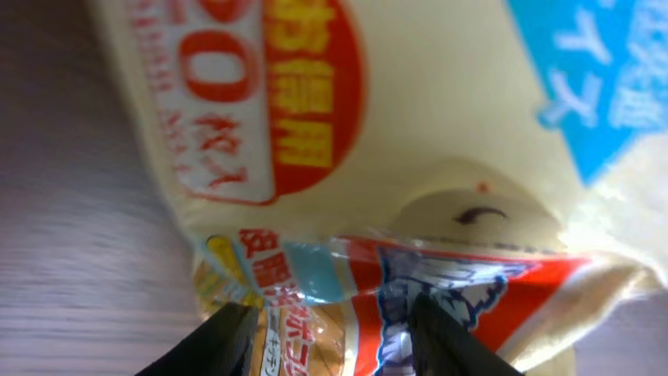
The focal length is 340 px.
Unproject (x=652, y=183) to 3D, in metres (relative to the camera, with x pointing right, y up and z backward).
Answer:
(0.086, 0.001, -0.090)

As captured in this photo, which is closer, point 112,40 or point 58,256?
point 112,40

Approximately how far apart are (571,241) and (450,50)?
0.067 m

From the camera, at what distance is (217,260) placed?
98 millimetres

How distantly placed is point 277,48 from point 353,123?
26mm

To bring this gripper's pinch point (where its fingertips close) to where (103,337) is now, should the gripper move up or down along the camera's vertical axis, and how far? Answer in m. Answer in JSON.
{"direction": "down", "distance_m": 0.024}

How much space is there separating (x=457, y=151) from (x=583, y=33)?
3.7 centimetres

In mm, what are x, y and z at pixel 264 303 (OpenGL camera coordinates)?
(-19, -33, -96)

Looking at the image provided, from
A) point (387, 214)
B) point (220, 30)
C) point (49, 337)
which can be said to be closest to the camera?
point (220, 30)

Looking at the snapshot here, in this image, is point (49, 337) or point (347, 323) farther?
point (49, 337)

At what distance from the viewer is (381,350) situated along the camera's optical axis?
9.5 centimetres

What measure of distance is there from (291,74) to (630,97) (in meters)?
0.081

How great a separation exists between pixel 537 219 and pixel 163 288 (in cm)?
12.2

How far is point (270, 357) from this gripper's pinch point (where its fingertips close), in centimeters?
2.4

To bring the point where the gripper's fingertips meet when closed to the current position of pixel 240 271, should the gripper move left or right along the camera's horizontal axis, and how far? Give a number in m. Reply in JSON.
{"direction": "left", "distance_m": 0.025}

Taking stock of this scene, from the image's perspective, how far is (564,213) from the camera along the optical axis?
0.096m

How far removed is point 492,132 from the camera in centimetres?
8.7

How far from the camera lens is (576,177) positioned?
91 mm

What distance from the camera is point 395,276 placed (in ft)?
0.301

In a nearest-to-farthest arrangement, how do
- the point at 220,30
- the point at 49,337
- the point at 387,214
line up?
the point at 220,30
the point at 387,214
the point at 49,337

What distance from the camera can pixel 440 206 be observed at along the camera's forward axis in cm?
9.6

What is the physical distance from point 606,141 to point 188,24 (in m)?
0.106

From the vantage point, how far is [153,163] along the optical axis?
0.315ft

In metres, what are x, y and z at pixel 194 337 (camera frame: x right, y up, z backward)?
(-0.027, -0.030, -0.067)

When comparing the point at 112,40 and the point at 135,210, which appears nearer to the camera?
the point at 112,40

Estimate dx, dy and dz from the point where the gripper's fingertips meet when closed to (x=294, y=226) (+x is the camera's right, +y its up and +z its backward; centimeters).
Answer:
(-1.0, 2.4, -0.1)

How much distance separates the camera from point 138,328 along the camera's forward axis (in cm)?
12.7
